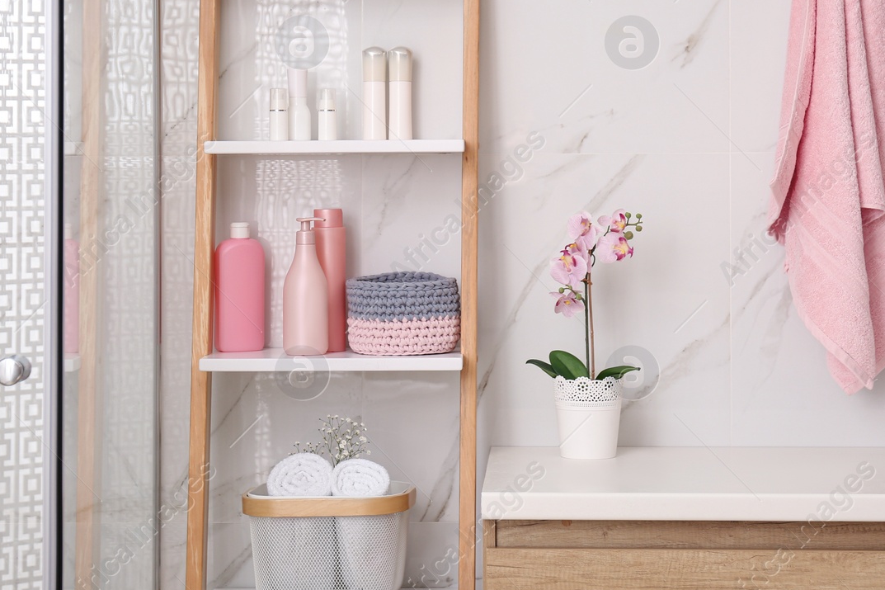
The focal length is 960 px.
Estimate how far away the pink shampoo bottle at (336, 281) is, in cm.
158.5
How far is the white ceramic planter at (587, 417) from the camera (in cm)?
151.1
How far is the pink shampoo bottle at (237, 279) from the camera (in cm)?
158.1
